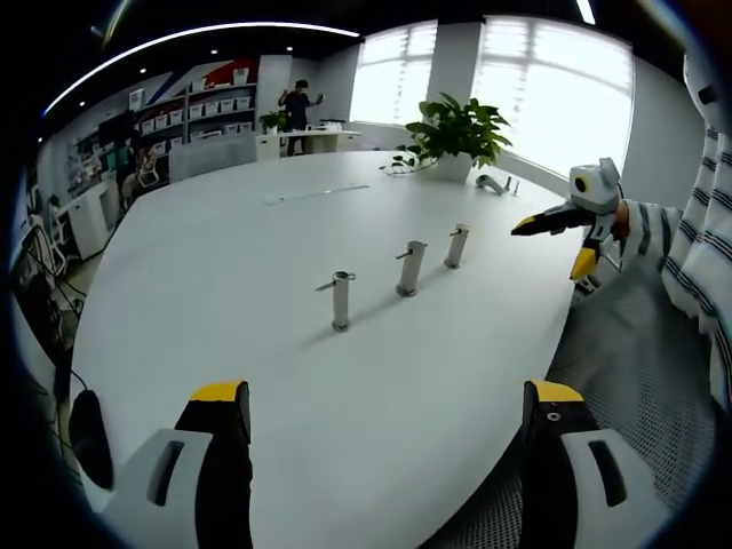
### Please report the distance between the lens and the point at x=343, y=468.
133 millimeters

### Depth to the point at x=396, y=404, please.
181 millimeters

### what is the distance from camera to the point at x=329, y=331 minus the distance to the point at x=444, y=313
-41 millimeters

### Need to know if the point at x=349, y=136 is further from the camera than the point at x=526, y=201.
yes

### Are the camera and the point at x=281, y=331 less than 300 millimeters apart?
yes

